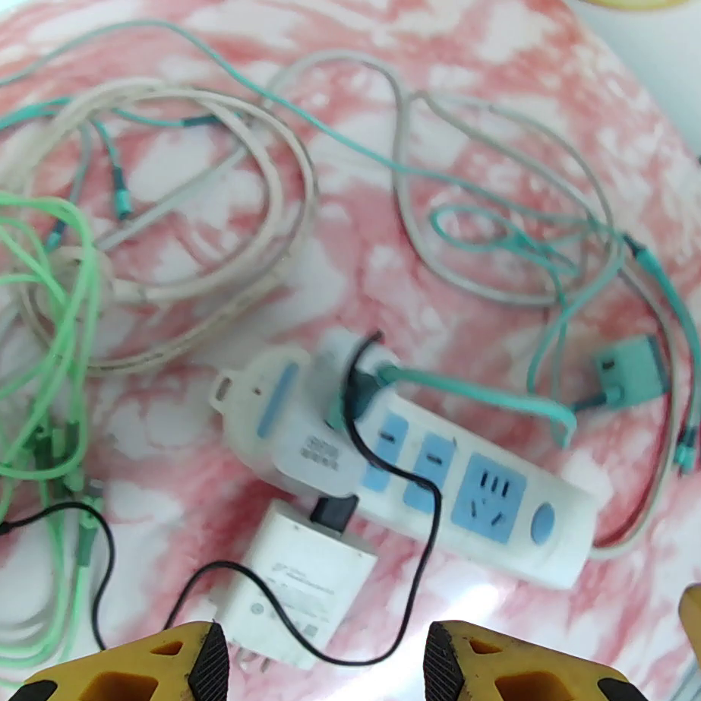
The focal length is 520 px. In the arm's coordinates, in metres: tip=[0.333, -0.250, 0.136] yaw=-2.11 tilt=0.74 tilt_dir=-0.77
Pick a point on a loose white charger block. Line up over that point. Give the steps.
Loose white charger block: at (298, 585)
Where the gripper would land: (245, 575)
Gap right in the image ≈ 0.020 m
Gap up in the image ≈ -0.004 m
Image right, in the arm's axes = (cos(yaw), sin(yaw)) = (cos(-2.11), sin(-2.11)) = (-0.513, -0.858)
Image up, in the arm's axes = (-sin(yaw), cos(yaw)) = (0.858, -0.513)
Move = gap right × image right + gap up × image up = 0.020 × (-0.513, -0.858) + (-0.004) × (0.858, -0.513) = (-0.014, -0.015) m
Target = tip + move = (0.333, -0.250) + (-0.014, -0.015) = (0.319, -0.265) m
Distance to move = √((-0.014)² + (-0.015)²) = 0.021 m
Lined up already (within 0.02 m)? 0.021 ≥ 0.02, so no
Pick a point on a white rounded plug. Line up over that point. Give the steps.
White rounded plug: at (327, 379)
Where the gripper would land: (245, 575)
Gap right in the image ≈ 0.019 m
Gap up in the image ≈ 0.063 m
Image right, in the arm's axes = (cos(yaw), sin(yaw)) = (cos(-2.11), sin(-2.11)) = (-0.513, -0.858)
Image up, in the arm's axes = (-sin(yaw), cos(yaw)) = (0.858, -0.513)
Move = gap right × image right + gap up × image up = 0.019 × (-0.513, -0.858) + 0.063 × (0.858, -0.513) = (0.044, -0.049) m
Target = tip + move = (0.333, -0.250) + (0.044, -0.049) = (0.377, -0.299) m
Distance to move = √(0.044² + (-0.049)²) = 0.066 m
Lined up already (within 0.02 m)? 0.066 ≥ 0.02, so no
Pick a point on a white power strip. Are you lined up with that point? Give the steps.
White power strip: at (521, 531)
Where the gripper would land: (245, 575)
Gap right in the image ≈ 0.126 m
Gap up in the image ≈ 0.012 m
Image right, in the arm's axes = (cos(yaw), sin(yaw)) = (cos(-2.11), sin(-2.11)) = (-0.513, -0.858)
Image up, in the arm's axes = (-sin(yaw), cos(yaw)) = (0.858, -0.513)
Move = gap right × image right + gap up × image up = 0.126 × (-0.513, -0.858) + 0.012 × (0.858, -0.513) = (-0.054, -0.114) m
Target = tip + move = (0.333, -0.250) + (-0.054, -0.114) = (0.279, -0.364) m
Distance to move = √((-0.054)² + (-0.114)²) = 0.126 m
Lined up (within 0.02 m)? 0.126 ≥ 0.02, so no
